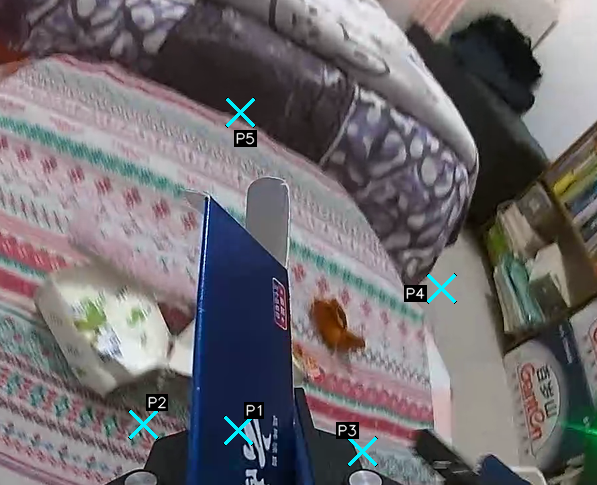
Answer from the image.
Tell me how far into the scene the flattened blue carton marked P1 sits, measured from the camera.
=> 7.8 cm
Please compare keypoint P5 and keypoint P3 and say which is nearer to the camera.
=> keypoint P3
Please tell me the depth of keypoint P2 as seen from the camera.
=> 24.1 cm
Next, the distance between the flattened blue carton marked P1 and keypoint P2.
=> 20.3 cm
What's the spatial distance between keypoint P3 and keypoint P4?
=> 85.7 cm
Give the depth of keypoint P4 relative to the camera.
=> 110.5 cm
